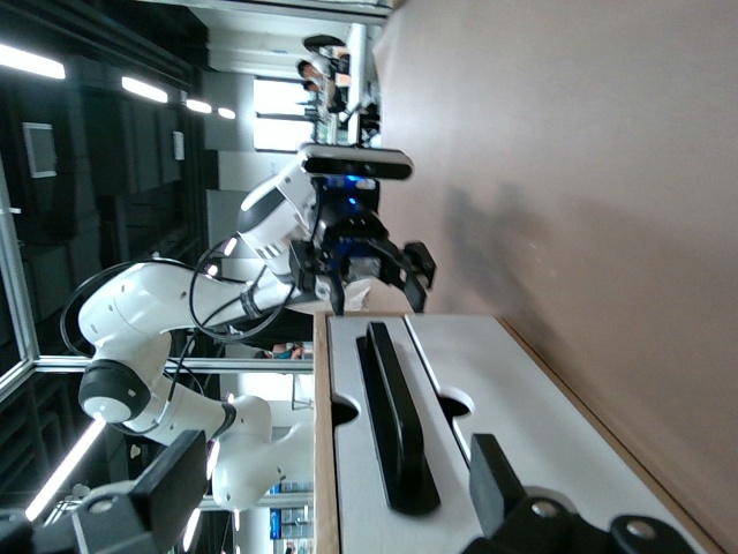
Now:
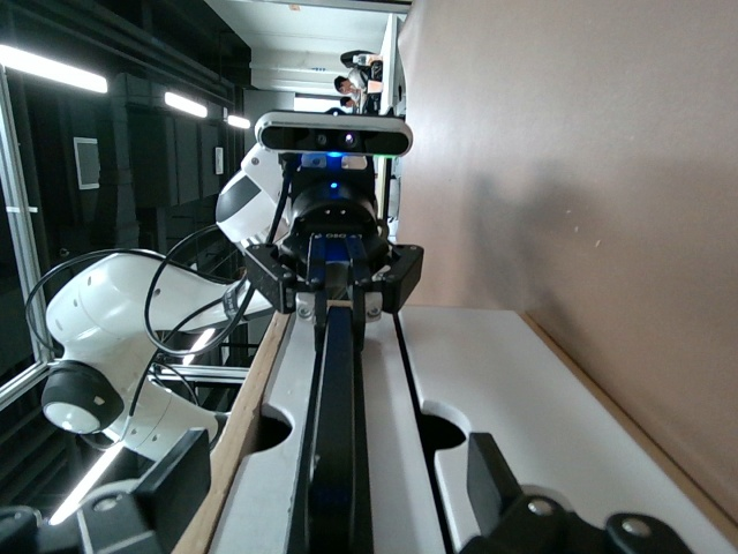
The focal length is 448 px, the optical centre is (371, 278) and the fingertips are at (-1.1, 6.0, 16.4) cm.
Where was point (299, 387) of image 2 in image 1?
[354, 380]
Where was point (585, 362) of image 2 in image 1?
[552, 362]
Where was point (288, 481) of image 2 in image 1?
[369, 442]
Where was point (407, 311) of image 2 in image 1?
[411, 314]
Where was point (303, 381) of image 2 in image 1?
[356, 376]
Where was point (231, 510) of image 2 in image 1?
[340, 458]
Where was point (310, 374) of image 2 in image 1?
[359, 371]
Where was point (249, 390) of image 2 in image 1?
[321, 383]
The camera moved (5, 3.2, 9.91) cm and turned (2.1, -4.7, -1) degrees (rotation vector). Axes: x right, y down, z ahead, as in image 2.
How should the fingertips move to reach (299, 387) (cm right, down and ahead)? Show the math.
Match in image 1: (354, 380)
Lens distortion: small
Corrected for the turn = (354, 380) rotated by (-2.1, 4.7, 1) degrees = (389, 397)
Shift in x = 389 - 299 = 90 px
Pixels from centre = 389 - 371 = 18 px
Depth = (focal length * move right - pixels from centre * move ahead) / shift = (448 * 5 - 18 * 9.91) / 90 = (2240 - 178.38) / 90 = 2061.62 / 90 = 22.9 cm
Right of the camera = (x - centre x) * depth / focal length = (299 - 371) * 22.9 / 448 = -3.7 cm
Down from the camera = (y - centre y) * depth / focal length = (387 - 278) * 22.9 / 448 = 5.6 cm
Offset = (right, down, depth) - fingertips = (-3.7, 5.6, 22.9) - (-1.1, 6.0, 16.4) = (-2.6, -0.4, 6.5) cm
Between the fingers? no
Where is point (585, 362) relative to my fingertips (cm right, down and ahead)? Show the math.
Match in image 1: (552, 362)
Lens distortion: small, but the point shifts too little to triangulate reliably
Depth ≈ 28.1 cm
Right of the camera = (x - centre x) * depth / focal length = (585 - 371) * 28.1 / 448 = 13.4 cm
Down from the camera = (y - centre y) * depth / focal length = (362 - 278) * 28.1 / 448 = 5.3 cm
Offset = (right, down, depth) - fingertips = (13.4, 5.3, 28.1) - (-1.1, 6.0, 16.4) = (14.5, -0.7, 11.7) cm
Between the fingers? no
